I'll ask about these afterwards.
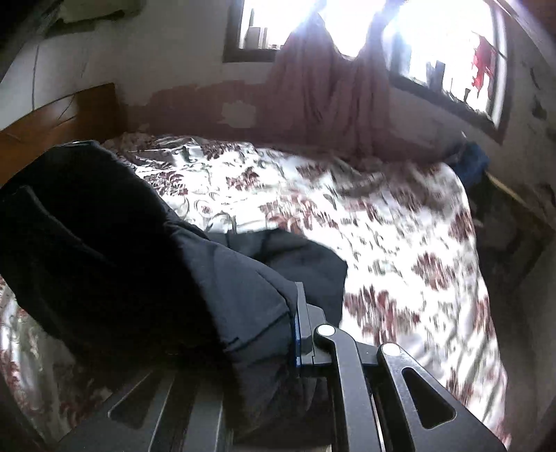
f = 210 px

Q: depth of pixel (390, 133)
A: 92.0 centimetres
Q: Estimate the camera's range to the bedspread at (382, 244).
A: 57.4 centimetres
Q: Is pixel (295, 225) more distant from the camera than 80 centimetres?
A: no
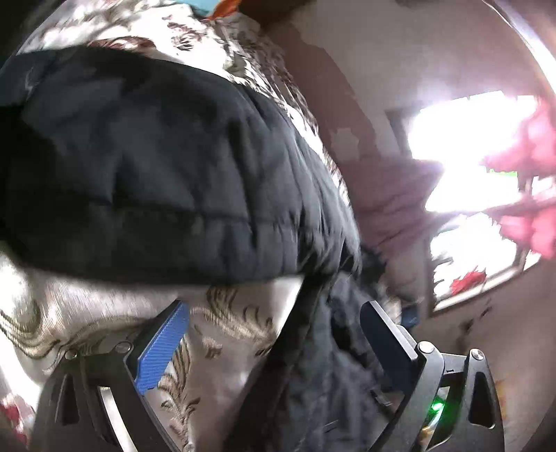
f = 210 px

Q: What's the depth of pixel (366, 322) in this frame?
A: 10.0 centimetres
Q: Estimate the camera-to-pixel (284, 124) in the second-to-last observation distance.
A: 101.8 centimetres
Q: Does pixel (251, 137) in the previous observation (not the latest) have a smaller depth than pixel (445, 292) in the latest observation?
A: yes
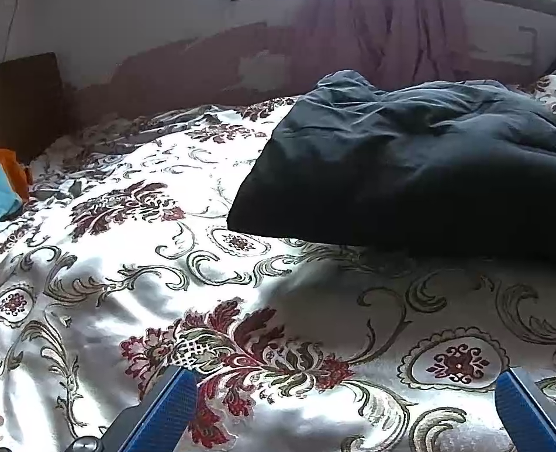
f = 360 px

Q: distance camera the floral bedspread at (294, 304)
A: 31.4 centimetres
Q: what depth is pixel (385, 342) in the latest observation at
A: 25.2 centimetres
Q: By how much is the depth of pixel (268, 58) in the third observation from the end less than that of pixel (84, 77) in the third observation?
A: 62.2 centimetres
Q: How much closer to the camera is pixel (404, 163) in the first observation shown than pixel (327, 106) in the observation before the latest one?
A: 14.5 centimetres
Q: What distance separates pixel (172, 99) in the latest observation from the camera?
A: 146.6 centimetres
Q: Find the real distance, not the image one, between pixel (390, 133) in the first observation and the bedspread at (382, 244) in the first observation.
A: 71.7 centimetres
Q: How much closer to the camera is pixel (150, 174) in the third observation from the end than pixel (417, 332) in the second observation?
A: 93.6 centimetres
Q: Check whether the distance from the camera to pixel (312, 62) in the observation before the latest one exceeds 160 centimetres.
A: no
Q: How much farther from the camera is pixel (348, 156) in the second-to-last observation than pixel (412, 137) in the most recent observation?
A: 85.8 centimetres
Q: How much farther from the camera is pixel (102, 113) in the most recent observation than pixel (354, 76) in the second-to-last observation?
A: 57.8 centimetres
